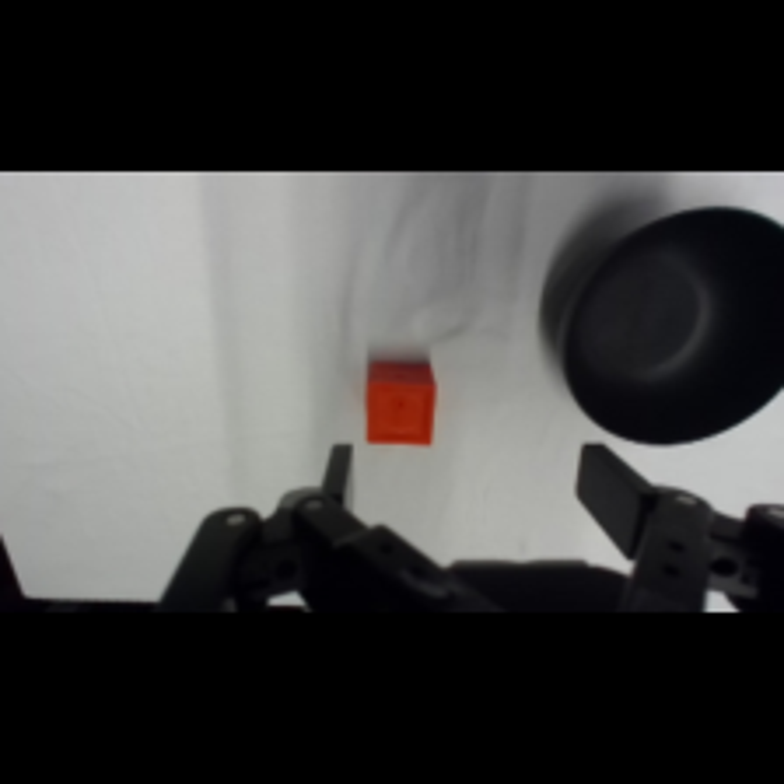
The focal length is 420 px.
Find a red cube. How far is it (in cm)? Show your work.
Pixel: (400, 397)
Edges: (369, 404), (435, 404)
Span in pixels = 435 - 369 = 66 px
Actual span: about 5.4 cm
Depth = focal length * actual span / span in pixels = 420 * 5.4 / 66 = 34.4 cm
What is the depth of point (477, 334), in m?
0.373
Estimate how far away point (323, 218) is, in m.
0.343
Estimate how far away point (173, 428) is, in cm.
41.6
